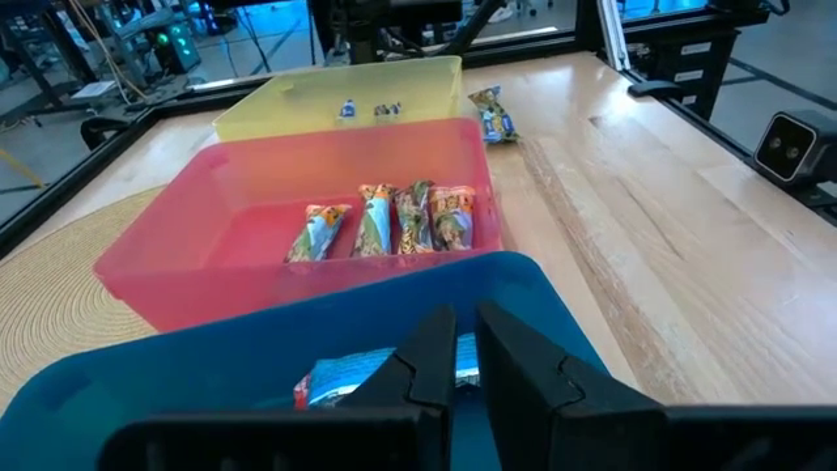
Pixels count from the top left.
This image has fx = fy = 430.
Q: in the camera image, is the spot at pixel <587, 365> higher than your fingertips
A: no
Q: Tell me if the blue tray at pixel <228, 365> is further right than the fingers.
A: no
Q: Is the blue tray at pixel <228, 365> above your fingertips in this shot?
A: no
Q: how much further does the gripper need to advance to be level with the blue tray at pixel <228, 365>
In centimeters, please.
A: about 8.6 centimeters
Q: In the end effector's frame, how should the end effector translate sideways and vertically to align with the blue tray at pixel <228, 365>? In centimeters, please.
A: left 11.1 centimeters; down 8.0 centimeters
